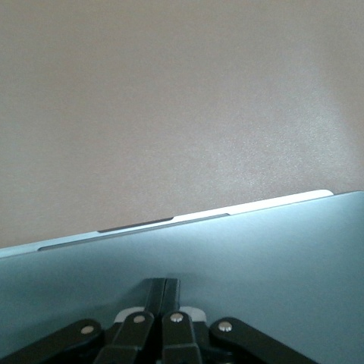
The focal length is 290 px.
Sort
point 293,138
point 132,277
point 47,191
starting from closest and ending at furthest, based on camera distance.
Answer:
point 132,277 → point 47,191 → point 293,138

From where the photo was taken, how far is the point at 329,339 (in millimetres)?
186

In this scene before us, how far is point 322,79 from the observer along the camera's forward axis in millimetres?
239

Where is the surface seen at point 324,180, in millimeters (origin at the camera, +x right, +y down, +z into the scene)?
(112, -1, 228)

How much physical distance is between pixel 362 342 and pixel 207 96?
0.202 m

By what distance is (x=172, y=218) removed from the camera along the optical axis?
0.211m

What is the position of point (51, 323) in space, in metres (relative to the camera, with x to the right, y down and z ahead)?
(-0.078, 0.084, 0.173)

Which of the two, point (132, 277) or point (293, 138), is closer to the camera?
point (132, 277)

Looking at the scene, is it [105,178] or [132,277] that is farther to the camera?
[105,178]

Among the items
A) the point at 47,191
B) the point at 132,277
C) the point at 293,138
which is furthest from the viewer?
the point at 293,138

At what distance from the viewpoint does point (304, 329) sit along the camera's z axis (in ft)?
0.603

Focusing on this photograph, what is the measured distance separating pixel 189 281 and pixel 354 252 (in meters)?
0.111

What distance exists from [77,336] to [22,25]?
0.225 meters

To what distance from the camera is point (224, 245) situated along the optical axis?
18.0cm

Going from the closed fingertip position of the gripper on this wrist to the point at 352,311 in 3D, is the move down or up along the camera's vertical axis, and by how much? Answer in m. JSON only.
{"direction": "down", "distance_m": 0.021}

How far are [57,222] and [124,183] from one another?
0.053m

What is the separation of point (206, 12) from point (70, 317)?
0.795ft

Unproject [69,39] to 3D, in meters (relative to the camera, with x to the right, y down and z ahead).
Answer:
(-0.086, -0.109, 0.224)

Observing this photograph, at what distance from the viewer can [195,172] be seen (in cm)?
22.0

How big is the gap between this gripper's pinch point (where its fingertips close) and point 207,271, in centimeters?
3.0

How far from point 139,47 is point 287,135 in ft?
0.437

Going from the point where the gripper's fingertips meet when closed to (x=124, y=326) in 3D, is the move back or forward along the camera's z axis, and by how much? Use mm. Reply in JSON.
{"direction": "back", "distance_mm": 52}

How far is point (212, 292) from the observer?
178mm

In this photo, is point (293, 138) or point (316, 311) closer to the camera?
point (316, 311)

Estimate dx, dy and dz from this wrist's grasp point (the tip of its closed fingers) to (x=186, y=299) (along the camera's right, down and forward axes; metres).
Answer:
(0.012, 0.007, 0.013)

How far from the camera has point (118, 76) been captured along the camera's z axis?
8.81 inches

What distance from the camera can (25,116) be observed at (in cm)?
21.4
